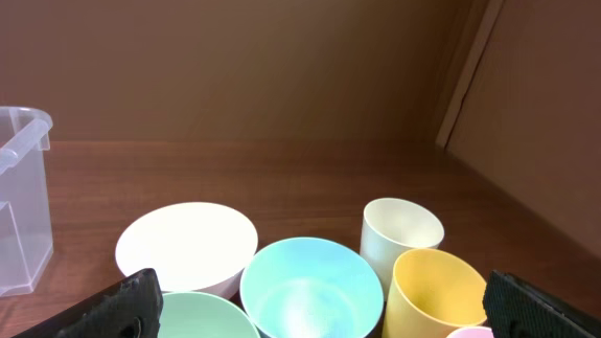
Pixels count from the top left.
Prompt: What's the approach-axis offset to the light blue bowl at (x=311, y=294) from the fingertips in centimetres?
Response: The light blue bowl: 17.6 centimeters.

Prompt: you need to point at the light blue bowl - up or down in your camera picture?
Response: Move the hand down.

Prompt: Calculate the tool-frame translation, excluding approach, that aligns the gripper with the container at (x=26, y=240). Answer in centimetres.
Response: You'd move 25.1 centimeters to the left and 10.1 centimeters down.

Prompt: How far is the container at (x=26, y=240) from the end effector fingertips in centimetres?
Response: 30.9 centimeters from the fingertips.

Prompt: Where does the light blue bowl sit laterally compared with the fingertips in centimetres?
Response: 2.0 centimeters to the left or so.

